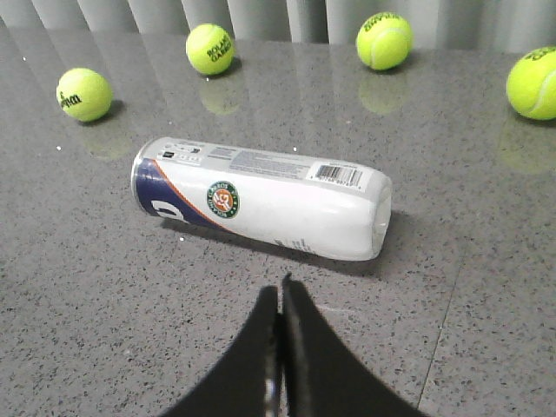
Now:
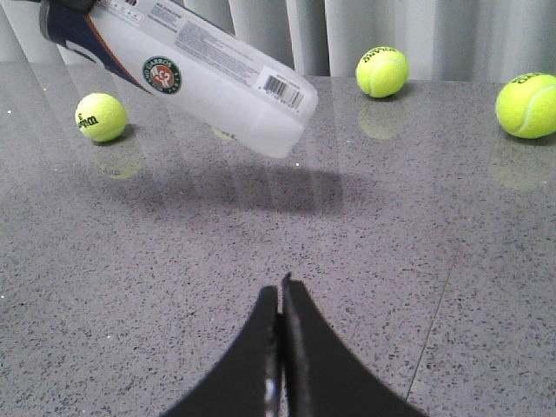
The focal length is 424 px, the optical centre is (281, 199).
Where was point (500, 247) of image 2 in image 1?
[511, 246]
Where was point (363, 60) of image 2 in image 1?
[364, 28]
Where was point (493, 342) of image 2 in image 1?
[503, 355]
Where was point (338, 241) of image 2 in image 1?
hidden
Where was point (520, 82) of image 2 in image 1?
[535, 58]
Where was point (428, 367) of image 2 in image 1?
[436, 382]
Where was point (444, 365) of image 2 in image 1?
[452, 381]
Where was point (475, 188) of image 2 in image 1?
[484, 177]
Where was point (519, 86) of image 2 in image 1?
[534, 63]
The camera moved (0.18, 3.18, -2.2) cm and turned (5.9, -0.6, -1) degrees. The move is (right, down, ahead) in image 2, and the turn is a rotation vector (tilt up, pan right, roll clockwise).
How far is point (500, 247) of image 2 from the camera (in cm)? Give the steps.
Same point in image 1: (511, 246)
Lens distortion: small
Corrected for the turn = (511, 246) rotated by (-5.9, 0.6, 1) degrees = (520, 295)
Shift in y = 295 - 247 = 48 px
Pixels from centre = 295 - 199 = 96 px
Depth = (focal length * move down - pixels from centre * move ahead) / shift = (424 * 3.18 - 96 * (-2.2)) / 48 = (1348.32 - (-211.2)) / 48 = 1559.52 / 48 = 32.5 cm
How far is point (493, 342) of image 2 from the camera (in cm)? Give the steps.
Same point in image 1: (503, 355)
Lens distortion: small
Corrected for the turn = (503, 355) rotated by (-5.9, 0.6, 1) degrees = (516, 412)
Shift in y = 412 - 342 = 70 px
Pixels from centre = 412 - 199 = 213 px
Depth = (focal length * move down - pixels from centre * move ahead) / shift = (424 * 3.18 - 213 * (-2.2)) / 70 = (1348.32 - (-468.6)) / 70 = 1816.92 / 70 = 26.0 cm
